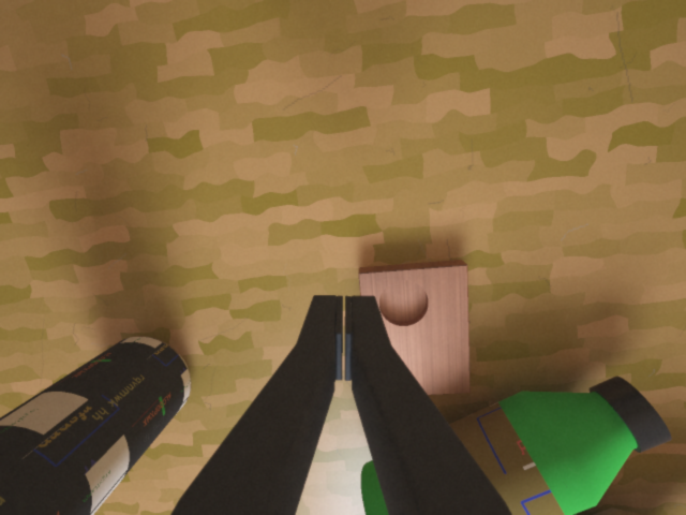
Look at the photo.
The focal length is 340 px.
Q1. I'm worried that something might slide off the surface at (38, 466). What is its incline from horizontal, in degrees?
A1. 90 degrees

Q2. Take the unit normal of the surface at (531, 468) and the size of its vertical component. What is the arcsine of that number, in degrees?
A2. 55 degrees

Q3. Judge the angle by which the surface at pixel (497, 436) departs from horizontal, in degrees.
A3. 71 degrees

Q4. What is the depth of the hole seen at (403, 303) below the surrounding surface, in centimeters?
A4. 0.6 centimetres

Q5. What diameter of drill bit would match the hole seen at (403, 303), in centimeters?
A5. 2.5 centimetres

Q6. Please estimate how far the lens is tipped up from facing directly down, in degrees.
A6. 13 degrees

